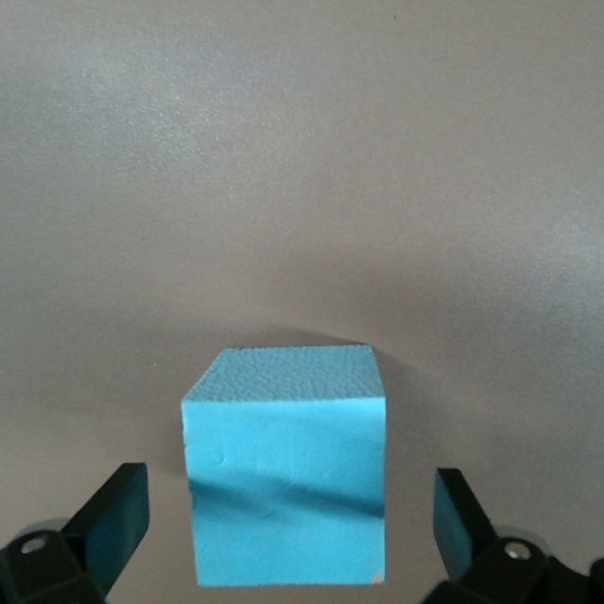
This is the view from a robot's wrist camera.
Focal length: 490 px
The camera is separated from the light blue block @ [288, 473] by 14.1 cm.
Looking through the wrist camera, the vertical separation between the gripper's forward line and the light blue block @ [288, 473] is 1.6 cm up.
